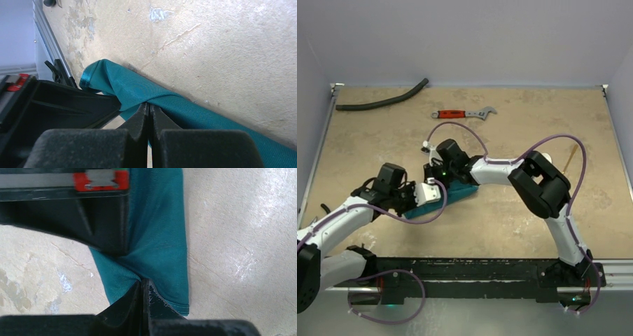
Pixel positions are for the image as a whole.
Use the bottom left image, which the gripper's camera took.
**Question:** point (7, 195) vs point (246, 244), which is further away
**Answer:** Point (246, 244)

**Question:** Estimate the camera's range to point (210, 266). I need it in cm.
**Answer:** 15.7 centimetres

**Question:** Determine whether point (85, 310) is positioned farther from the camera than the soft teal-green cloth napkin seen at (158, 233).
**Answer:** Yes

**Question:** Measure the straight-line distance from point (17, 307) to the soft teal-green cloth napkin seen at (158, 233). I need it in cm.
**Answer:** 19.2 centimetres

